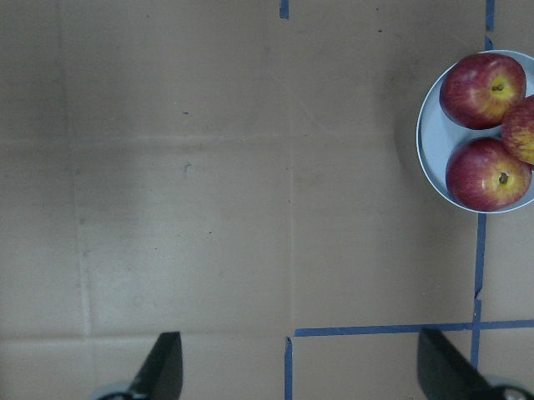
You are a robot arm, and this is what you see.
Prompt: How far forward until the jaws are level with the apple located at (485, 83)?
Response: About 23.4 centimeters.

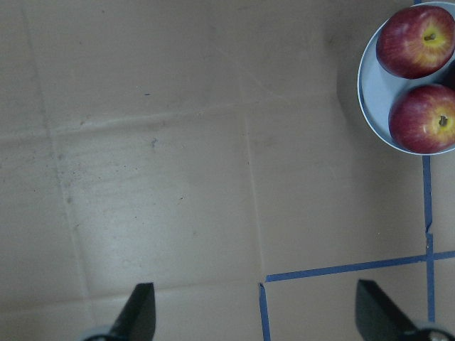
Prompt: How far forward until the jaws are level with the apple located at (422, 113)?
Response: About 21.2 centimeters.

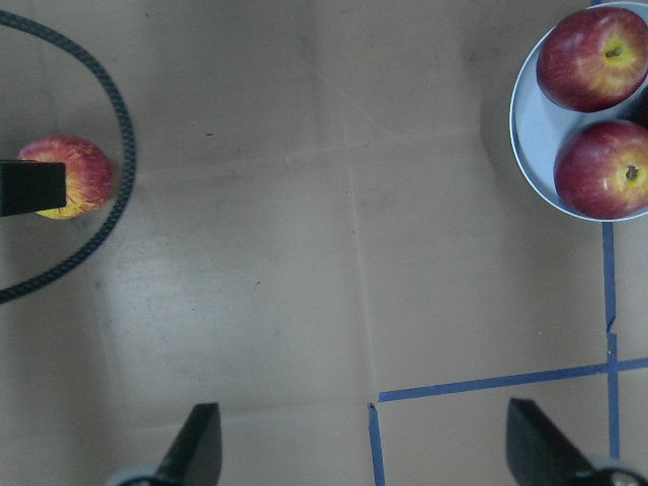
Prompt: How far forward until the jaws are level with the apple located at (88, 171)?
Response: About 22.3 centimeters.

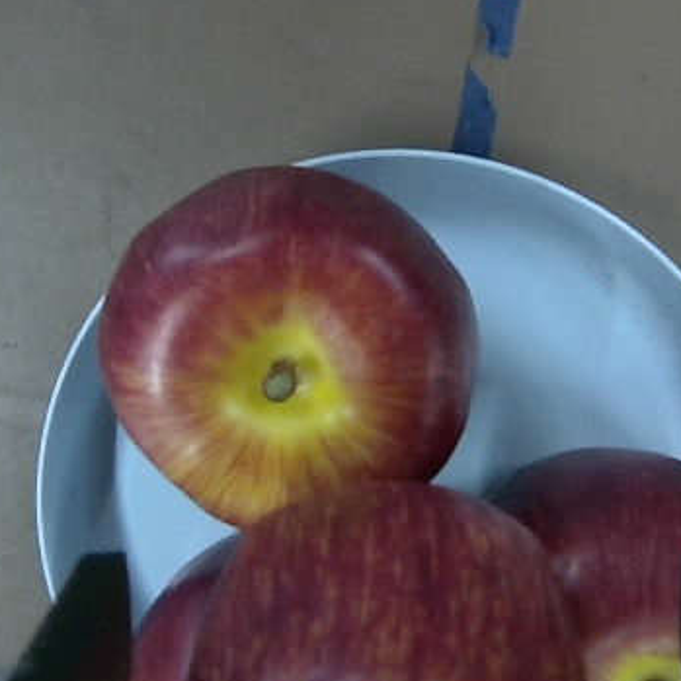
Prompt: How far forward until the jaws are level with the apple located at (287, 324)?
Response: About 1.4 centimeters.

